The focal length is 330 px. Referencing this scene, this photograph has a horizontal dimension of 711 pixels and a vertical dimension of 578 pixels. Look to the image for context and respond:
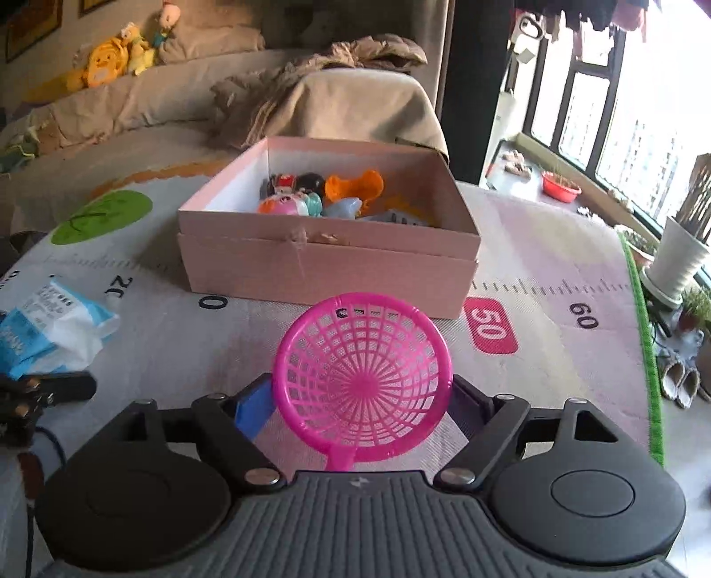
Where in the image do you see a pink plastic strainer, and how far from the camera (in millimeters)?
[362,378], 128 millimeters

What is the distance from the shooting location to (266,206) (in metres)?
0.266

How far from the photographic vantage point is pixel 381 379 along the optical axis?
5.03 inches

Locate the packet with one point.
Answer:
[49,329]

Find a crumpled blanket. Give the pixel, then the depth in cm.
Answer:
(320, 62), 60.9 cm

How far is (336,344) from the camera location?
13.2cm

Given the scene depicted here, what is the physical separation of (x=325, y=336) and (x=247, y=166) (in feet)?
0.775

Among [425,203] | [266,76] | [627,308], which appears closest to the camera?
[627,308]

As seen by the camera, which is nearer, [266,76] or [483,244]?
[483,244]

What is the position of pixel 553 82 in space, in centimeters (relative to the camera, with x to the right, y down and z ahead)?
(201.3, -225.7, 243.3)

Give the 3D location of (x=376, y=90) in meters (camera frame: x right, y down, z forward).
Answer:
(0.035, -0.409, 0.555)

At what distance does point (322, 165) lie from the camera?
0.344 m

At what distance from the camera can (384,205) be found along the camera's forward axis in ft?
1.092

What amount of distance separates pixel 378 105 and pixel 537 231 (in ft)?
1.377

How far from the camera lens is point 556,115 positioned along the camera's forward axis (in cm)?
250.3

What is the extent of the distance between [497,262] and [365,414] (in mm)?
224

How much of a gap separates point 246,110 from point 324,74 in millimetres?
211

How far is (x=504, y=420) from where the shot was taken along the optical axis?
3.04 inches

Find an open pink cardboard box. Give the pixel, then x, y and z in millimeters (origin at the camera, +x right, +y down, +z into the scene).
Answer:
(311,271), at (-30, -18, 207)

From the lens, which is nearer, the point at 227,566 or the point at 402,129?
the point at 227,566

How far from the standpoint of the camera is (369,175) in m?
0.332
